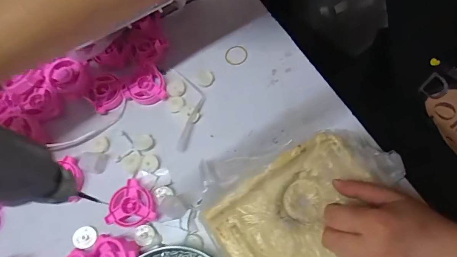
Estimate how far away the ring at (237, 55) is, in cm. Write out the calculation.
Edges: (224, 55), (247, 55)
Real span ≈ 3.1 cm
Span in the image = 247 - 224 = 23 px
Focal length ≈ 300 px
Distance = focal length × real span / span in the image = 300 × 3.1 / 23 = 40.4 cm
